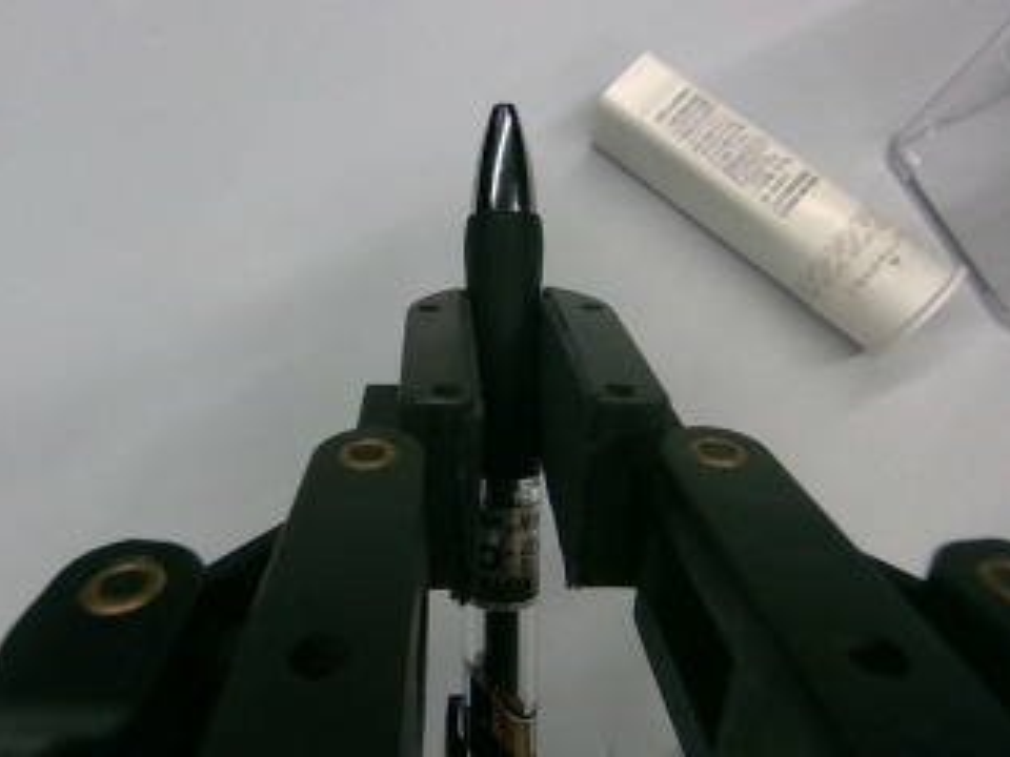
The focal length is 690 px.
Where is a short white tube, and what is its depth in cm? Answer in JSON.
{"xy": [850, 263], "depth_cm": 14.7}
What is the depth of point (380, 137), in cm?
18.6
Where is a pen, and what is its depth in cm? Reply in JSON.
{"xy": [500, 225], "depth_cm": 11.4}
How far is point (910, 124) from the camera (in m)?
0.178
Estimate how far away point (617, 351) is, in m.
0.093
